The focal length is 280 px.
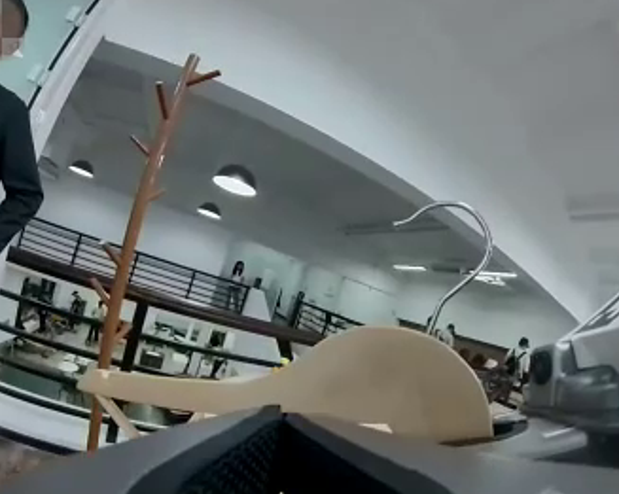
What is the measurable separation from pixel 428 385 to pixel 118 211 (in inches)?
288.68

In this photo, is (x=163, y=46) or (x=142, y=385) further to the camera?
(x=163, y=46)

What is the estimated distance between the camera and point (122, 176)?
18.158 feet

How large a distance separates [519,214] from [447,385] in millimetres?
3591

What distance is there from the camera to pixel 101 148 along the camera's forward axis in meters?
5.140

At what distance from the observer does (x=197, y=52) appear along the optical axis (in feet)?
4.631

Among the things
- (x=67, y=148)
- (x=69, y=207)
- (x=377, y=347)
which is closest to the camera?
(x=377, y=347)

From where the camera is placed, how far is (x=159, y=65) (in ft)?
4.454

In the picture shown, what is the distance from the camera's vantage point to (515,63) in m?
2.160

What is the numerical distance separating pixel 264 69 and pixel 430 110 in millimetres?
1412

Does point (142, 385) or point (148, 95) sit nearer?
point (142, 385)

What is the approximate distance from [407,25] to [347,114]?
1.169 metres

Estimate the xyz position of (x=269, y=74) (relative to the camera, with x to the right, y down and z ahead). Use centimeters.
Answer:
(-22.4, -105.5, 160.9)

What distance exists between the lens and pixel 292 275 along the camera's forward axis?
7.605 meters

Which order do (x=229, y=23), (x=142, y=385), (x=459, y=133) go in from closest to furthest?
(x=142, y=385) < (x=229, y=23) < (x=459, y=133)

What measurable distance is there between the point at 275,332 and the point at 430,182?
162.3cm

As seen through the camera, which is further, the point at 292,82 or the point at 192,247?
the point at 192,247

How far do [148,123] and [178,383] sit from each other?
6166mm

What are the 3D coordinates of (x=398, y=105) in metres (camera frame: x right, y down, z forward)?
(0.683, -1.083, 2.060)

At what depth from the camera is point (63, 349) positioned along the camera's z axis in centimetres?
111.3

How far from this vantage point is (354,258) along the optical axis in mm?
7323

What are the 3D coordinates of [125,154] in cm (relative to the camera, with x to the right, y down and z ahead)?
(-394.2, -210.9, 540.7)

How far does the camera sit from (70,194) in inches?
208.07
